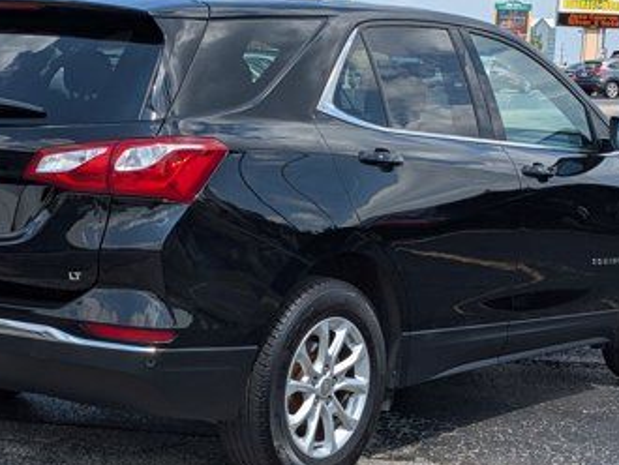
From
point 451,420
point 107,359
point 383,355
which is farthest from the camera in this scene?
point 451,420

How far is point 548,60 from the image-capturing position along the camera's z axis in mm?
6594

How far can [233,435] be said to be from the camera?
16.1ft

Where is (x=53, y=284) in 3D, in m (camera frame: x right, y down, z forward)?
(-0.83, 0.17, 4.62)

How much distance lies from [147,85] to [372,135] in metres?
0.99

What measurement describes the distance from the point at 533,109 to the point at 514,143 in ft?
1.06

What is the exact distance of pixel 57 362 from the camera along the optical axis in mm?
4603

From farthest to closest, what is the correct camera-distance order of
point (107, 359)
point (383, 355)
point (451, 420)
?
point (451, 420), point (383, 355), point (107, 359)

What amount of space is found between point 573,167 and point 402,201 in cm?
140

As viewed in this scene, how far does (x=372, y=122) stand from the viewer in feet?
17.7

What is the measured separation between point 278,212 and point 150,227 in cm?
51

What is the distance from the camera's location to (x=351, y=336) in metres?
5.21

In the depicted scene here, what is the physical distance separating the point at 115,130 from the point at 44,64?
1.63 feet

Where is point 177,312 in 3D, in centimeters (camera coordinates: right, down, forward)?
(-42, 26, 459)

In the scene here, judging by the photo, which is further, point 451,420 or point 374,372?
point 451,420

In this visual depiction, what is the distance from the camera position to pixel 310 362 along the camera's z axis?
5063 millimetres

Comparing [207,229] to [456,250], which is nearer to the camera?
[207,229]

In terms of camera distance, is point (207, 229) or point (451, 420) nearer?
point (207, 229)

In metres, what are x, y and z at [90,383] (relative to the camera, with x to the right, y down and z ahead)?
(-0.71, 0.49, 4.62)

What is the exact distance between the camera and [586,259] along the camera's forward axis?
6.53 meters

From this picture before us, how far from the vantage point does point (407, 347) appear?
18.1ft

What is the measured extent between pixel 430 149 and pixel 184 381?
1.52m

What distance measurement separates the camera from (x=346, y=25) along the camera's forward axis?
5438 mm
